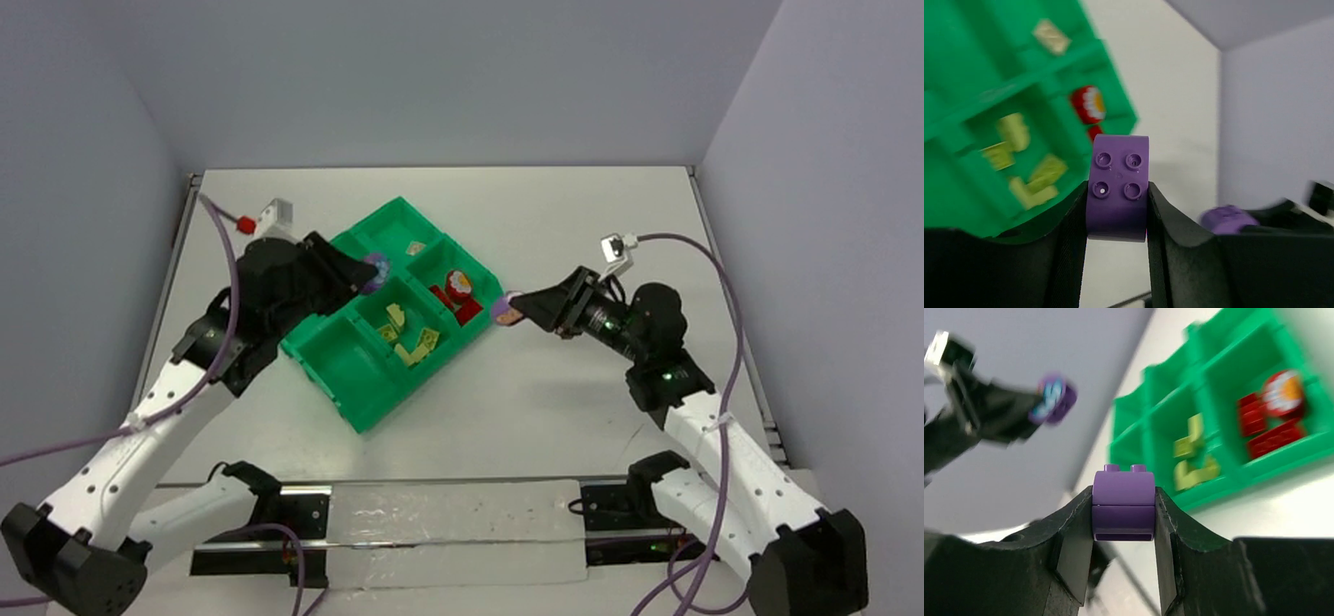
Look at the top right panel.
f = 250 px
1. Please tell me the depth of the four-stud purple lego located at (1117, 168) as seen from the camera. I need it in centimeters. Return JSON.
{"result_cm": 13.5}
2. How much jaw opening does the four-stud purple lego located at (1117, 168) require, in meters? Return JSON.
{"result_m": 0.031}
